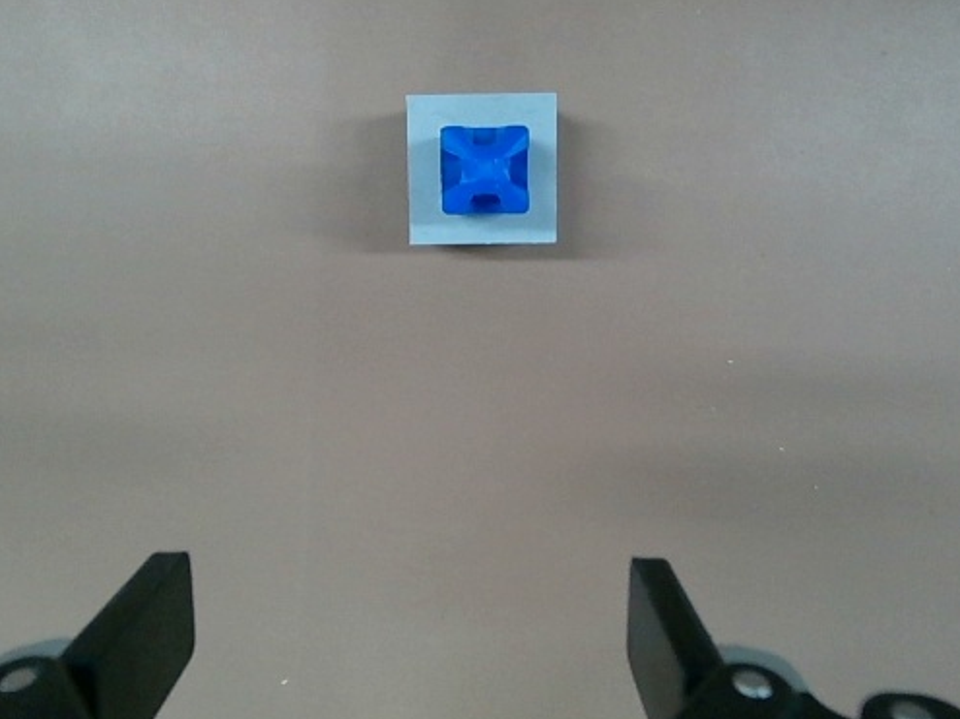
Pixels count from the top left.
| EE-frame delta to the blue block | 15 mm to the right, 92 mm up and 293 mm forward |
